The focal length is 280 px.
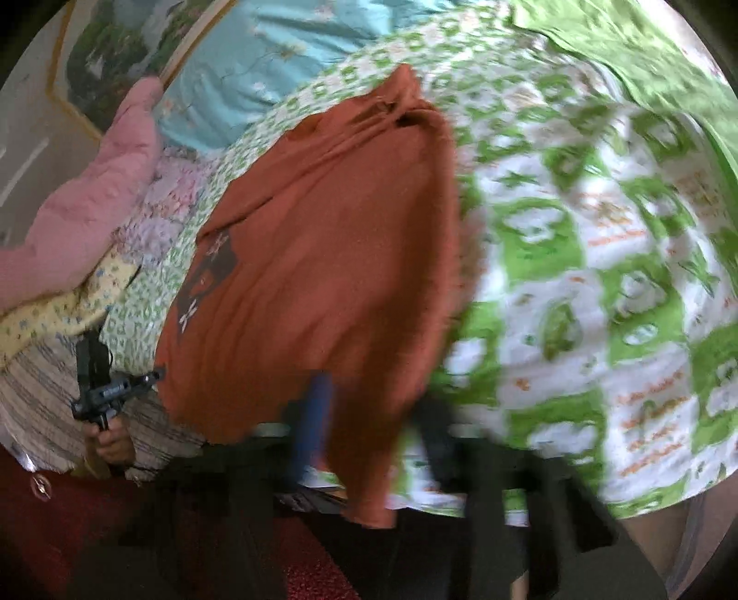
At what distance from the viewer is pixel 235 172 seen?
2.010ft

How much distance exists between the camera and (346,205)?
21.6 centimetres

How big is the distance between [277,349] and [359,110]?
0.40 metres

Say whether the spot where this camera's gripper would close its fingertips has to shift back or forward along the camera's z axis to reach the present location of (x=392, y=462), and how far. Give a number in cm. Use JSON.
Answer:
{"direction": "back", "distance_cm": 3.8}

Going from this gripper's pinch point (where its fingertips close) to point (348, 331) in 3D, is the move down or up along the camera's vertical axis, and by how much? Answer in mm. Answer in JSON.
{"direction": "up", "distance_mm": 23}

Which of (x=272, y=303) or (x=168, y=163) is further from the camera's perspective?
(x=168, y=163)

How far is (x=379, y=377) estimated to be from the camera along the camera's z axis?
0.11 meters

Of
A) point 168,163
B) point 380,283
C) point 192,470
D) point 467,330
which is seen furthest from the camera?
point 168,163

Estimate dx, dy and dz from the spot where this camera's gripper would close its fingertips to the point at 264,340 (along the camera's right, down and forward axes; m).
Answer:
(-0.068, -0.013, 0.048)

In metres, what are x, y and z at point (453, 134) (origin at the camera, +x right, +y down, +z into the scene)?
(0.075, -0.145, 0.203)

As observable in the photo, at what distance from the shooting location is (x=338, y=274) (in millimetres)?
170

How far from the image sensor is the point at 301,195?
0.31 metres

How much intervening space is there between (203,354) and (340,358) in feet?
0.60

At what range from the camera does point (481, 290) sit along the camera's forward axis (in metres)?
0.12

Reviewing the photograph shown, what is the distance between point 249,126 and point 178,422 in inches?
30.37

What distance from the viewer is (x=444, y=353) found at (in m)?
0.11

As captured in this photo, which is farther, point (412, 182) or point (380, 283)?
point (412, 182)

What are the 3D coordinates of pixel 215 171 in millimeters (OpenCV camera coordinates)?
(-464, -409, 720)

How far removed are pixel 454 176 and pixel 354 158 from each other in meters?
0.16

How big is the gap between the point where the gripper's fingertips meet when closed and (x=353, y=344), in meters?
0.02

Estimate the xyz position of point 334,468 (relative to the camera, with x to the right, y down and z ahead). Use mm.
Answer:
(-14, 74, 112)

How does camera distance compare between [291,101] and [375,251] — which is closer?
[375,251]

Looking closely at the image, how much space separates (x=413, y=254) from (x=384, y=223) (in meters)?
0.04

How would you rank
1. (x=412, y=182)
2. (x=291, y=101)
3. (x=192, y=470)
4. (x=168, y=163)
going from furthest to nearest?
(x=168, y=163)
(x=291, y=101)
(x=412, y=182)
(x=192, y=470)

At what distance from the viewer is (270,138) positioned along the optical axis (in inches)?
21.96

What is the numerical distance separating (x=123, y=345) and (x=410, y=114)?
30.63 inches

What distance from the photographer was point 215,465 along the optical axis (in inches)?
2.61
